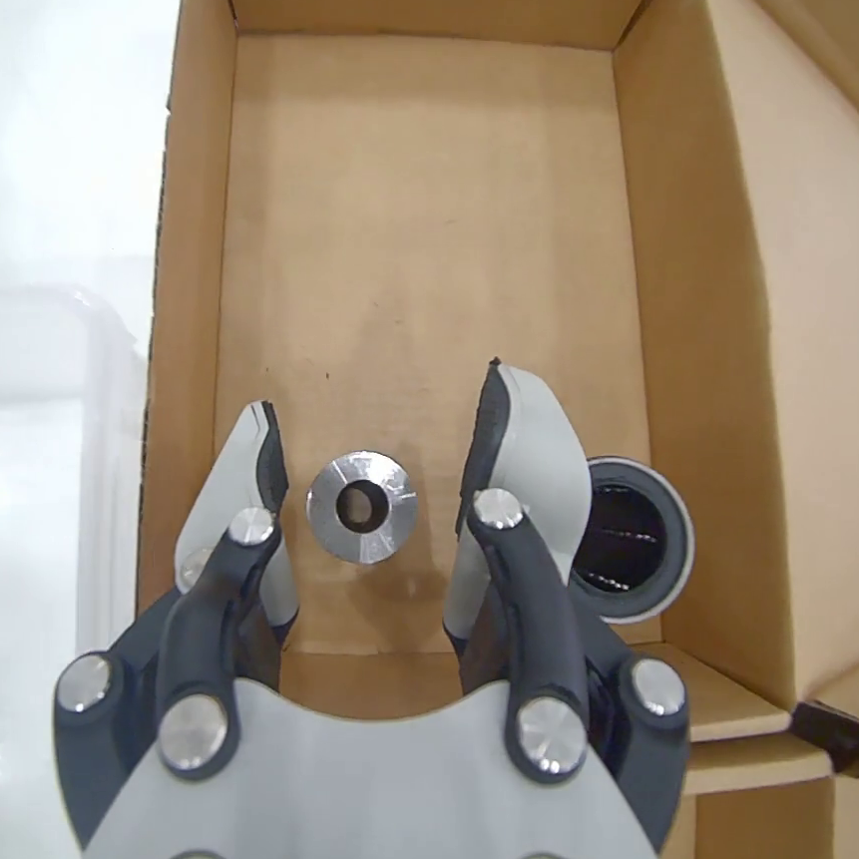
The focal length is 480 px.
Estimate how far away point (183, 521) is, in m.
0.168
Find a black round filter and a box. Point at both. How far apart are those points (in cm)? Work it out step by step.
Black round filter: pixel (634, 557), depth ≈ 15.0 cm
Box: pixel (664, 177), depth ≈ 20.9 cm
Gap across the image ≈ 16.0 cm
Depth gap = 20.9 - 15.0 = 5.9 cm
Straight-line distance = √(gap across the image² + depth gap²) = √(16.0² + 5.9²) = 17.1 cm
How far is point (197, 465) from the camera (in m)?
0.186
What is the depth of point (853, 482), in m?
0.175
